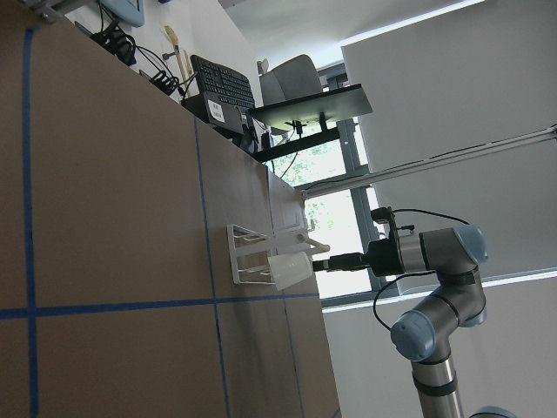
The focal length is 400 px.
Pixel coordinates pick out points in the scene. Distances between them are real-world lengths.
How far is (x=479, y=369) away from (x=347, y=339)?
29.58 inches

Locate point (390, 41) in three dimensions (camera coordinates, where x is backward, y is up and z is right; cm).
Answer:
(-285.0, 119.8, 78.5)

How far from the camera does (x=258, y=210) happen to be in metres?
1.127

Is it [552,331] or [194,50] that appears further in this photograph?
[552,331]

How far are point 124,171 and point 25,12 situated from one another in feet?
0.772

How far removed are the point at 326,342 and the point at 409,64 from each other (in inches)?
83.27

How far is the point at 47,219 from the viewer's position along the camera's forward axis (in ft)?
1.541

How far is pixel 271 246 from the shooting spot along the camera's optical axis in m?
0.867

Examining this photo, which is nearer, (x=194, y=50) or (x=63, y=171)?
(x=63, y=171)

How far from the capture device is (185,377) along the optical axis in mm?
648

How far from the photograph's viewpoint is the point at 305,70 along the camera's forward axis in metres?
2.517

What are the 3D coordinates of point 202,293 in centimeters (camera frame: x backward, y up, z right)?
(-75.3, -15.4, -14.2)

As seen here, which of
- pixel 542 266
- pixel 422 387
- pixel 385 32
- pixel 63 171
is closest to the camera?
pixel 63 171

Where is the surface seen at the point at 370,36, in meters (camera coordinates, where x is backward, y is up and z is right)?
(-2.873, 1.244, 0.649)

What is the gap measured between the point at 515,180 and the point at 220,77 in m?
1.981

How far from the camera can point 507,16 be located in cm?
261.0

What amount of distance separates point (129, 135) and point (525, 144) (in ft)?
4.207

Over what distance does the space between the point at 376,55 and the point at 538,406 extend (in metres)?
2.372

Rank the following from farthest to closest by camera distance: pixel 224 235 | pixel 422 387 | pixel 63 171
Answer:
pixel 224 235 > pixel 422 387 > pixel 63 171

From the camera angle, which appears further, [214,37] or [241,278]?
[214,37]

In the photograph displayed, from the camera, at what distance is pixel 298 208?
5.050 ft

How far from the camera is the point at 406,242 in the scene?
2.610 ft

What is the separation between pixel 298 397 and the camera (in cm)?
108.6
